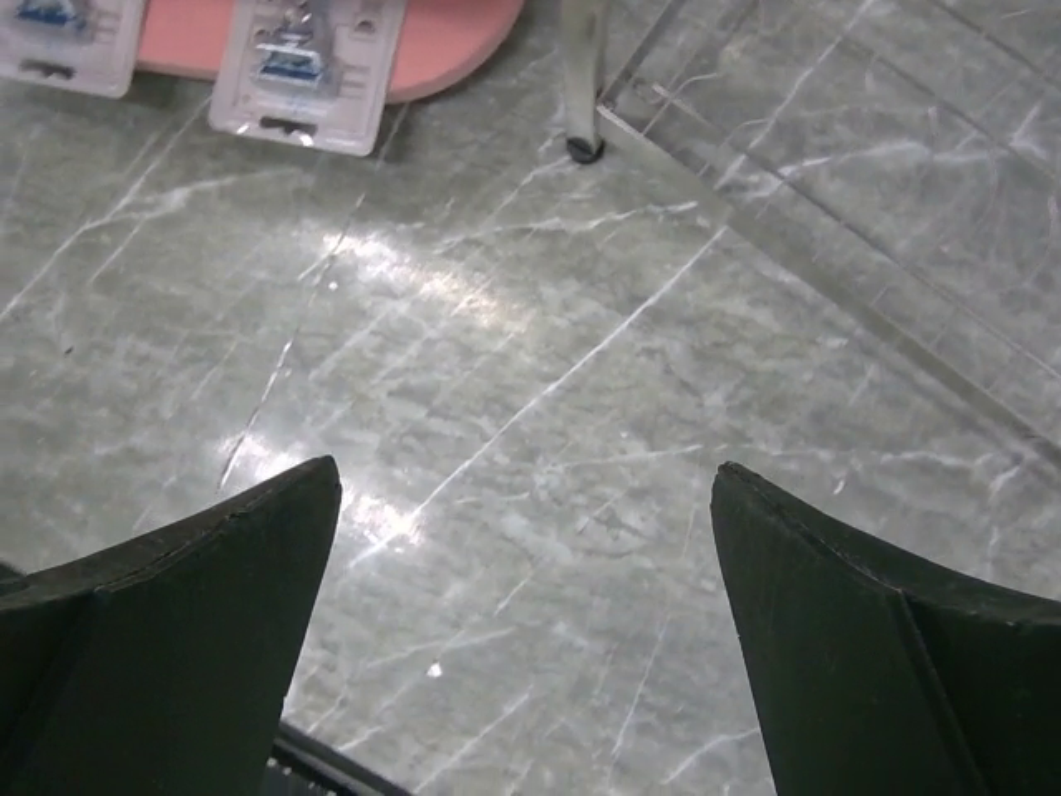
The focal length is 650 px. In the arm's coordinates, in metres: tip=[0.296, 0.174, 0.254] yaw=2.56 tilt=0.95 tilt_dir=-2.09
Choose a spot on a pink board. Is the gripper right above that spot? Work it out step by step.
Pink board: pixel (448, 40)
Where the gripper would land: (575, 453)
Gap right in the image ≈ -0.071 m
Gap up in the image ≈ 0.241 m
Image right, in the arm's axes = (cos(yaw), sin(yaw)) = (cos(2.56), sin(2.56)) = (-0.836, 0.549)
Image up, in the arm's axes = (-sin(yaw), cos(yaw)) = (-0.549, -0.836)
Move = gap right × image right + gap up × image up = -0.071 × (-0.836, 0.549) + 0.241 × (-0.549, -0.836) = (-0.073, -0.240) m
Goal = tip + move = (0.296, 0.174) + (-0.073, -0.240) = (0.223, -0.066) m
Distance to move = √((-0.073)² + (-0.240)²) = 0.251 m
Lined up (within 0.02 m)? 0.251 ≥ 0.02, so no
